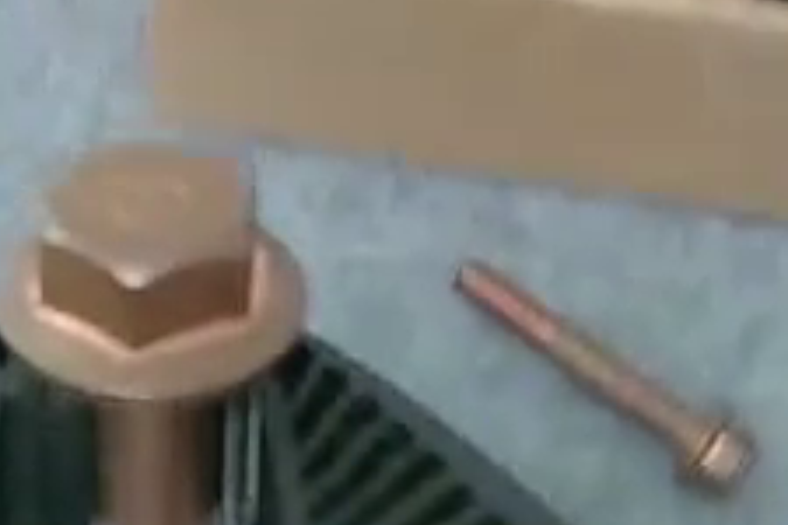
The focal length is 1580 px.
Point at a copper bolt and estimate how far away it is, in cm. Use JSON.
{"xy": [709, 442], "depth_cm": 33.4}
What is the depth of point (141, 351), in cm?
11.5
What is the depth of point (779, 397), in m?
0.360
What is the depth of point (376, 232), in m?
0.383
